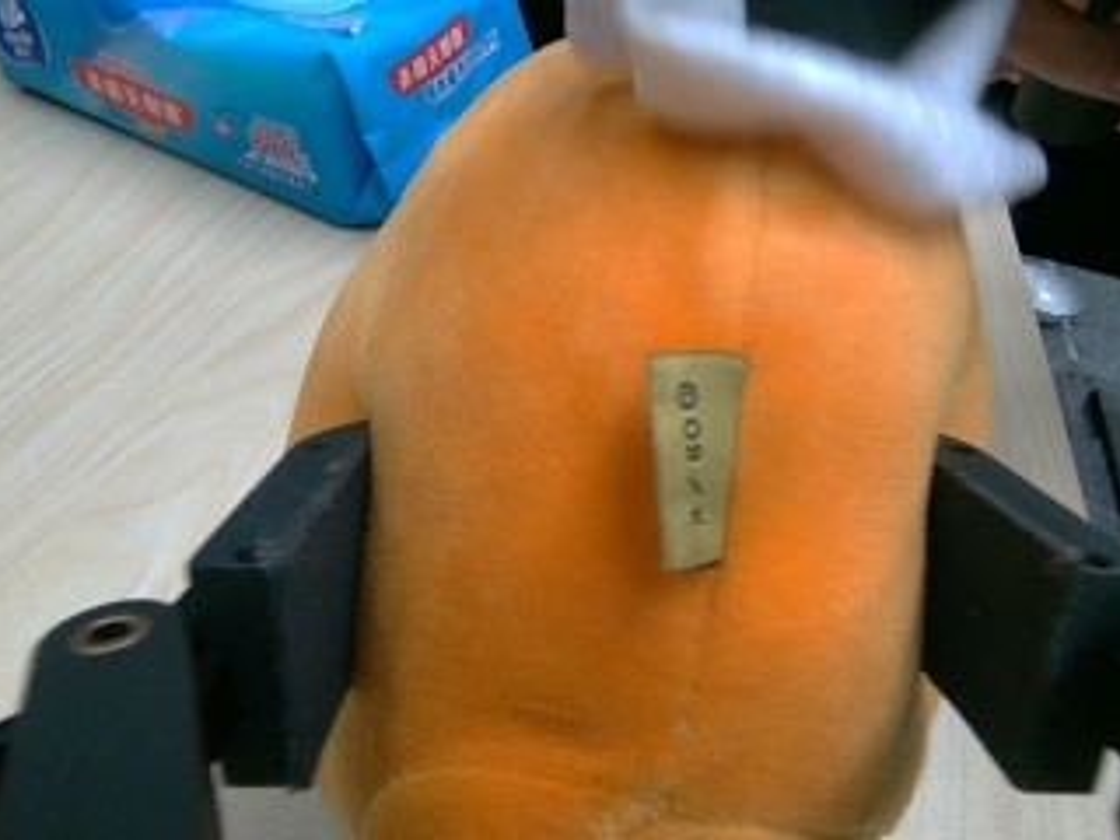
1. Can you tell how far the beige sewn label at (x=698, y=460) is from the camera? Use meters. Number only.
0.071
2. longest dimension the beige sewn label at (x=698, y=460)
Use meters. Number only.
0.020
